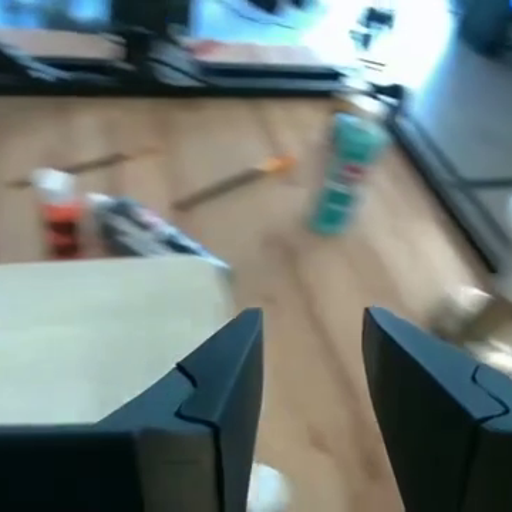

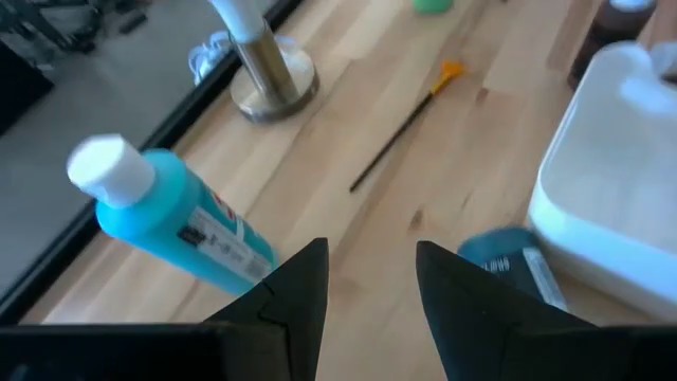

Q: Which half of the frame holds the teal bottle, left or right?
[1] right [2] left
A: 2
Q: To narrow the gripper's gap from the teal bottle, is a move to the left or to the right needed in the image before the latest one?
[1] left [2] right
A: 2
